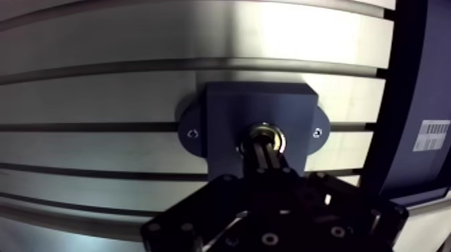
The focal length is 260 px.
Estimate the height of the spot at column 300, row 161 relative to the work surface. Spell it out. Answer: three centimetres
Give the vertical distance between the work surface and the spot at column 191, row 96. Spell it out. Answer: zero centimetres
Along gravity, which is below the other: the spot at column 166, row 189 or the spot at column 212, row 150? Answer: the spot at column 166, row 189
